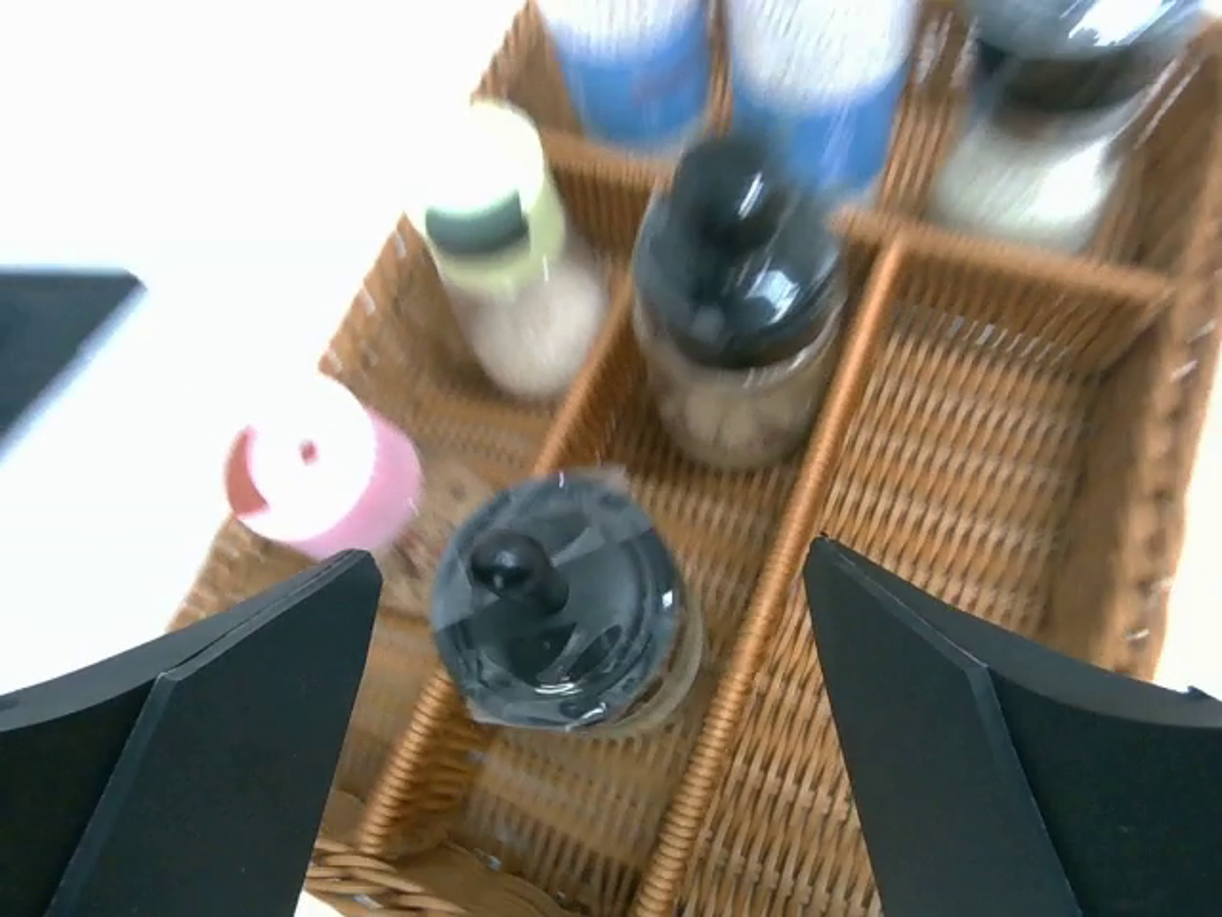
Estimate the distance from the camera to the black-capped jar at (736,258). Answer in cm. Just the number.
19.5
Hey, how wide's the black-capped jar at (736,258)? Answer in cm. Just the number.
6.0
